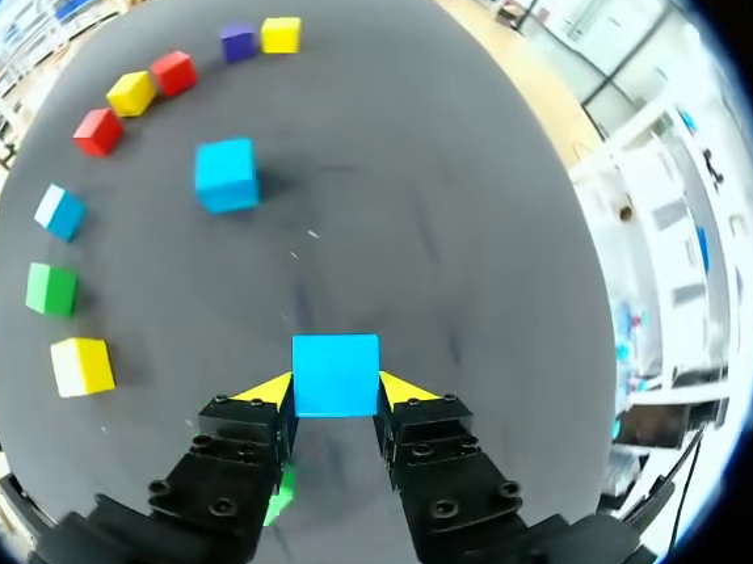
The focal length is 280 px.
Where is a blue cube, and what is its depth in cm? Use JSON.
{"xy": [335, 366], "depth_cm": 9.6}
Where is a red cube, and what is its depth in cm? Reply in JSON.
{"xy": [175, 74], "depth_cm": 15.2}
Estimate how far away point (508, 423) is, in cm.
14.7
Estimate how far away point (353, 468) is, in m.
0.129
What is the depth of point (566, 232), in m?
0.196
